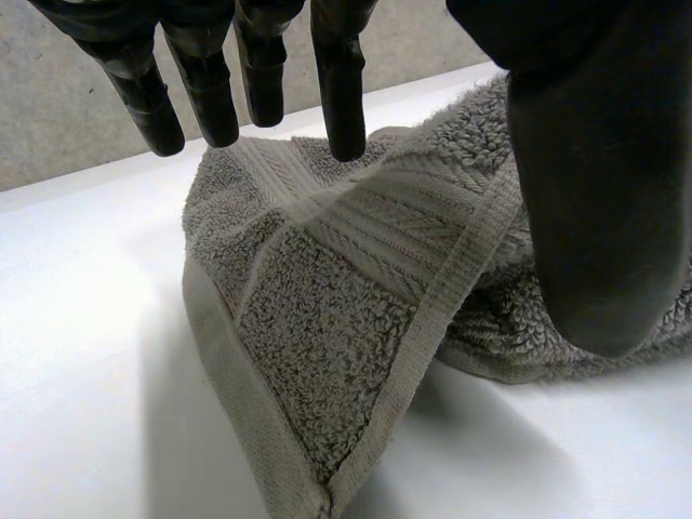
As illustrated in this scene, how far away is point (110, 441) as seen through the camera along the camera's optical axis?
0.147m

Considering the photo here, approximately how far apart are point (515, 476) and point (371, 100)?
0.668m

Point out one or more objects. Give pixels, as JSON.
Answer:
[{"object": "towel", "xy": [325, 323]}]

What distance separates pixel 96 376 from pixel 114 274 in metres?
0.105

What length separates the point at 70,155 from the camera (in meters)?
0.612

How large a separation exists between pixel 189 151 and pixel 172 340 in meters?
0.454

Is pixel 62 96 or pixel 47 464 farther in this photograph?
pixel 62 96

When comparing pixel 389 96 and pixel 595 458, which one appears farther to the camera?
pixel 389 96

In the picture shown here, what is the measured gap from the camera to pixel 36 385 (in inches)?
7.15

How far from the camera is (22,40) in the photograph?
0.544 meters

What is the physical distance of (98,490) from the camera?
131 millimetres

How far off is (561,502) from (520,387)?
0.125 ft

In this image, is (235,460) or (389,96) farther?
(389,96)

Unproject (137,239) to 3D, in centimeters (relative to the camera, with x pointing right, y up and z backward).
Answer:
(-15.6, 1.8, -31.4)

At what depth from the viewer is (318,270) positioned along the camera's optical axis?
140 millimetres

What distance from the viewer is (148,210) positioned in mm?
372

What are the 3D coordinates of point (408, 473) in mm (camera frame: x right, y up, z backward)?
(18, -60, -121)

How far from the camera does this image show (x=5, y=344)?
217 mm
